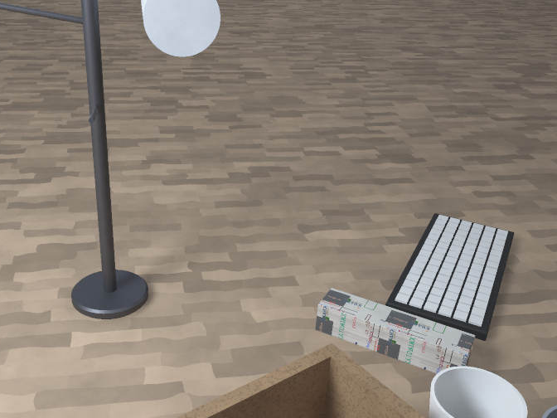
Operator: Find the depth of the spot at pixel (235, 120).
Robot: ~1489 mm
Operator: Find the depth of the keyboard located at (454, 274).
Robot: ~904 mm
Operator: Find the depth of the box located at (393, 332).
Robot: ~743 mm
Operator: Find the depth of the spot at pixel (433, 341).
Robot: ~729 mm
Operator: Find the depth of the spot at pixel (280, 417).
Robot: ~559 mm
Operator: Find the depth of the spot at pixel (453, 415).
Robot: ~615 mm
